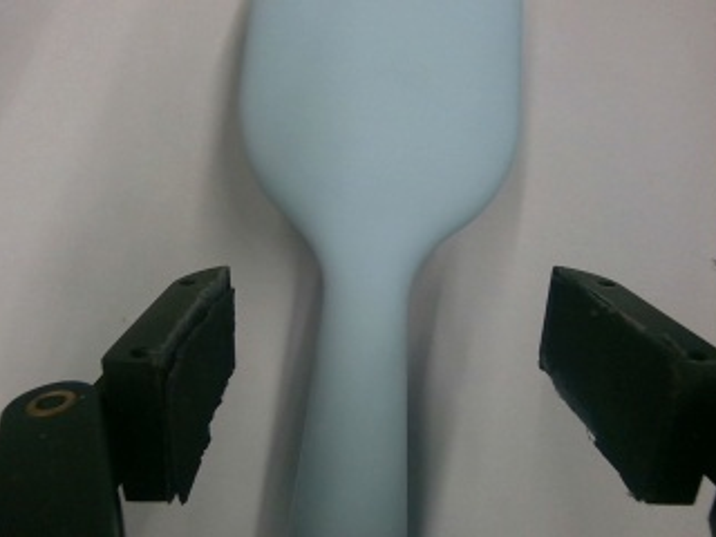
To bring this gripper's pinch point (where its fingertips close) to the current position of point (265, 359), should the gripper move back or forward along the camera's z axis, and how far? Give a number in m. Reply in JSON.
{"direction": "forward", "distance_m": 0.024}

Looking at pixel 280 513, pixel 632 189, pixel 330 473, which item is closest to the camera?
pixel 330 473

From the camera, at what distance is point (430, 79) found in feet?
0.377

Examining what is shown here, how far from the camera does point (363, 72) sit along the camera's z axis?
0.375ft

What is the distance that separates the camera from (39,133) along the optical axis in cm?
15.2

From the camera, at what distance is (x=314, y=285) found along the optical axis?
0.473 feet

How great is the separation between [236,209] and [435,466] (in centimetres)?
9.5

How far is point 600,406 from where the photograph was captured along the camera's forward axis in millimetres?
84

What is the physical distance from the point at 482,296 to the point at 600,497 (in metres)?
0.063

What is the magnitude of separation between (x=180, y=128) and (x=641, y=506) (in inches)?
6.90

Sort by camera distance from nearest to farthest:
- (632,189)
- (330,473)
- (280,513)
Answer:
(330,473) → (280,513) → (632,189)

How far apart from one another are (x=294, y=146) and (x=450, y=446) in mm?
91

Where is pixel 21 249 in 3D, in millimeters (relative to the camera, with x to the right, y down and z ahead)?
(-101, -6, 142)

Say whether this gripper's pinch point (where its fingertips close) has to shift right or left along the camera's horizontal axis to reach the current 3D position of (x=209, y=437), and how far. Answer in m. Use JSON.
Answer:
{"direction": "left", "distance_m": 0.033}

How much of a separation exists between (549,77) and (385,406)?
126 millimetres

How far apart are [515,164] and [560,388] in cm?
8.5

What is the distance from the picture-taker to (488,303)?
0.146 metres

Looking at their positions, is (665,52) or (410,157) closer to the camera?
(410,157)

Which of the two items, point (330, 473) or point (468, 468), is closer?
point (330, 473)

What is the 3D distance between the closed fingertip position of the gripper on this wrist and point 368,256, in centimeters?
1.2

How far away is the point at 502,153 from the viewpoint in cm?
12.0

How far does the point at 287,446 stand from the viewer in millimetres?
133

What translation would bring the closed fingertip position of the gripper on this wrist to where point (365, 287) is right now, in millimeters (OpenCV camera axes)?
(-5, -3, 1)

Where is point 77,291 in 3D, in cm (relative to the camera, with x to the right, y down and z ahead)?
(-8.2, 0.7, 14.0)

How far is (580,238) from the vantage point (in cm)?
15.2

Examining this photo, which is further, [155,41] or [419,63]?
[155,41]

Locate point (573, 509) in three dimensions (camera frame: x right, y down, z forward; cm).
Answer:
(5.9, 6.5, 13.2)
